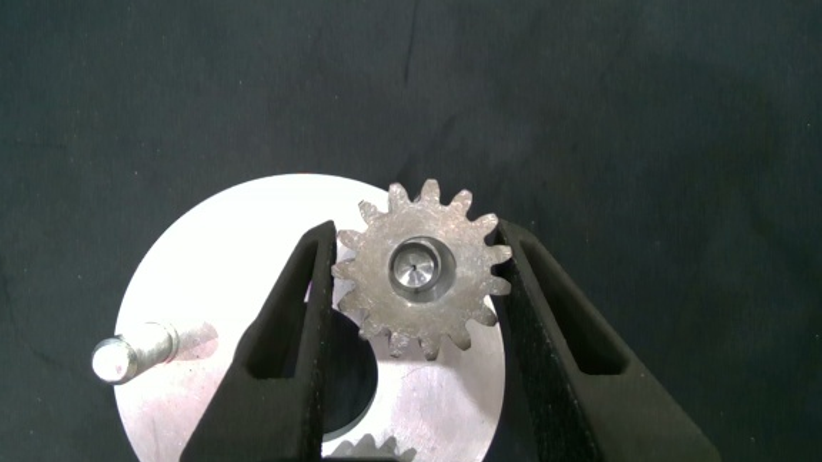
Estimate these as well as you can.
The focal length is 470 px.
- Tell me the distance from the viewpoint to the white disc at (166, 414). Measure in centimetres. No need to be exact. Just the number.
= 17
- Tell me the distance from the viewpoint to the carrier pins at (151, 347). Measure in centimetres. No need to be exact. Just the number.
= 15
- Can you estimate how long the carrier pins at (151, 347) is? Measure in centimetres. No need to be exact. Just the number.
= 3
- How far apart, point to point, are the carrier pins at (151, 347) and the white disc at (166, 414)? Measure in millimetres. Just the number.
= 35
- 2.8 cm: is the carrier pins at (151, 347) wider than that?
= no
